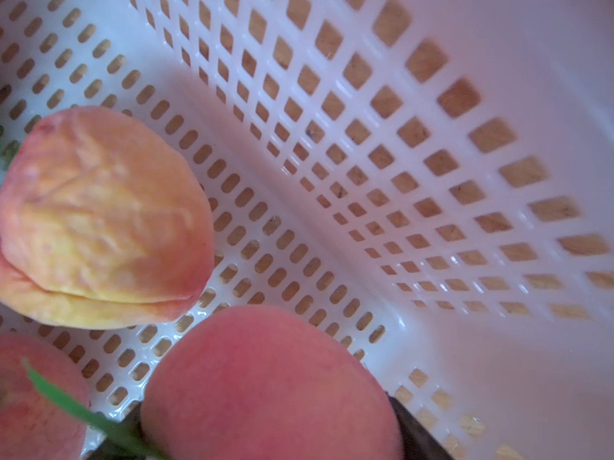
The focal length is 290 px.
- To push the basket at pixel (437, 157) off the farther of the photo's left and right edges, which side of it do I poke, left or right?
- right
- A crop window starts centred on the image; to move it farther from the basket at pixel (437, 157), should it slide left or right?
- left
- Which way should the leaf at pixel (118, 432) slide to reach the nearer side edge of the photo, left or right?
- left
